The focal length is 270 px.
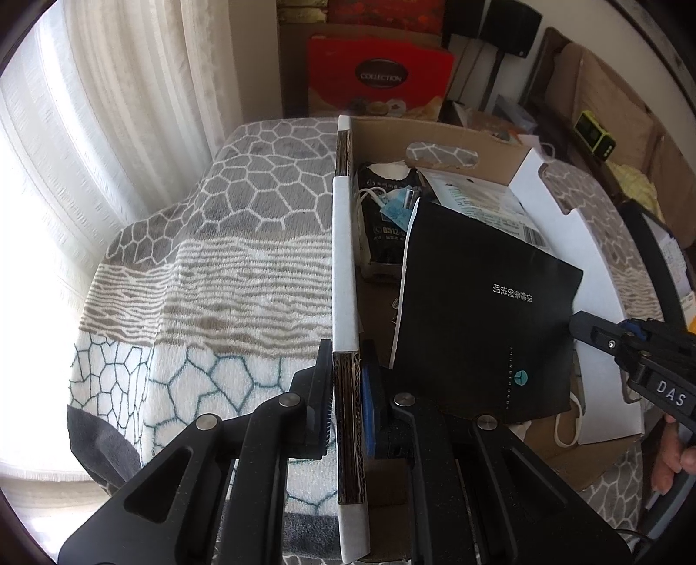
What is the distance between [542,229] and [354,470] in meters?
0.228

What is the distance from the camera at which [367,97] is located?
516 millimetres

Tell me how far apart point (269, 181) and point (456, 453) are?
23.6cm

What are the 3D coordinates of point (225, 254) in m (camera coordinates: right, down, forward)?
(-0.089, -0.019, 0.185)

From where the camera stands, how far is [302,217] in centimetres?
20.3

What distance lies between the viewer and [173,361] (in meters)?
0.144

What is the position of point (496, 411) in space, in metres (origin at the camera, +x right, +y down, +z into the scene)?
(0.074, 0.064, 0.106)

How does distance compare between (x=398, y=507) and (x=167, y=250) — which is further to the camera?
(x=167, y=250)

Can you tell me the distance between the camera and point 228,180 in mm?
224

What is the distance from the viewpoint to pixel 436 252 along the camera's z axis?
123 millimetres

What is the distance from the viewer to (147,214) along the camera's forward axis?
0.328m

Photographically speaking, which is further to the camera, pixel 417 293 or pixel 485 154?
pixel 485 154

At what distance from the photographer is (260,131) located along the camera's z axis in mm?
266

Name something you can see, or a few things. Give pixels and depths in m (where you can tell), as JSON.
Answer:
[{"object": "blanket", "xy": [218, 270], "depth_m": 0.179}, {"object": "barcode", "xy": [535, 237], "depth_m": 0.159}, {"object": "bright curtained window", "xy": [65, 131]}, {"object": "black booklet", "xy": [479, 313], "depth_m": 0.120}, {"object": "shallow white cardboard box", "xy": [346, 244]}, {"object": "red gift box", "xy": [379, 74], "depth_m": 0.459}]

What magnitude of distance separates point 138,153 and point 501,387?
43.2 cm

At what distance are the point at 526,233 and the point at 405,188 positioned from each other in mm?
94

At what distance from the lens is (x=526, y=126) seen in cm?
67.4

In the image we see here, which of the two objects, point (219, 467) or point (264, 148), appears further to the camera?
point (264, 148)
